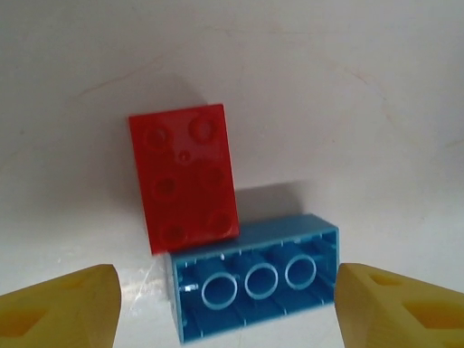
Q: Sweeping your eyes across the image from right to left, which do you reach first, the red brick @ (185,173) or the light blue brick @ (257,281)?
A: the light blue brick
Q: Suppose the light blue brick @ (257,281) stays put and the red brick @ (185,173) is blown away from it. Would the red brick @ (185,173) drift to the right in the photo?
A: no
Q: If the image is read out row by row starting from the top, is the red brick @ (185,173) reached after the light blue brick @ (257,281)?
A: no
